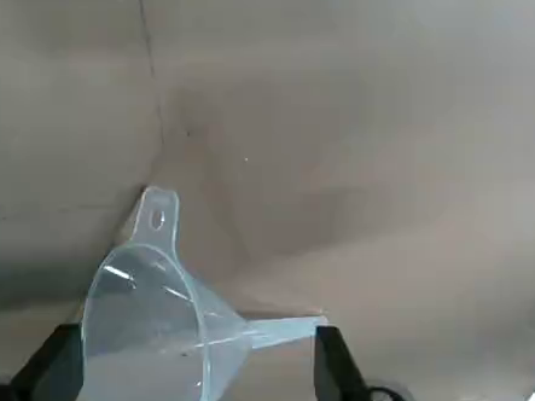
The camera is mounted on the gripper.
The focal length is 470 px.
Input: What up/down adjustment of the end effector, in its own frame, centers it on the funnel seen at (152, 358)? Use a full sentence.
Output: In tool coordinates, the vertical delta from the gripper's pointing axis to the funnel seen at (152, 358) is 31 mm down.
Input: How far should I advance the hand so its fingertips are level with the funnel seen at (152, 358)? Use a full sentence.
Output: In the gripper's forward direction, the gap from the tips to the funnel seen at (152, 358) measures 49 mm.
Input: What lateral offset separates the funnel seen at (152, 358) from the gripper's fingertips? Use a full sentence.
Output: The left-right offset of the funnel seen at (152, 358) with respect to the end effector is 25 mm to the left.
